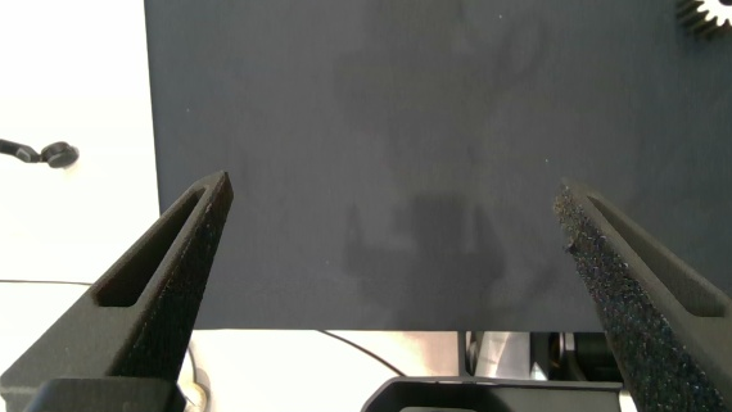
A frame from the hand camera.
1. Where along the depth axis is the surface at <543, 148>, counting from the camera? Answer in millimeters. Roughly is fine. Leave out the unit.
336
2. What's the range from the camera to the surface at <602, 0>? Answer in millimeters. Roughly is fine. Leave out the unit.
322
3. How far from the camera would you say the surface at <269, 58> is? Answer in millimeters. Roughly is fine. Leave out the unit.
365
4. Is it the case that the surface at <682, 265> is closer to the camera than the surface at <542, 28>?
yes
5. Depth reading at the surface at <378, 109>? Answer in millimeters. Roughly is fine. Leave out the unit.
354
6. For this image, determine the depth of the surface at <230, 171>. Answer in millimeters. Roughly is fine. Leave out the unit.
378
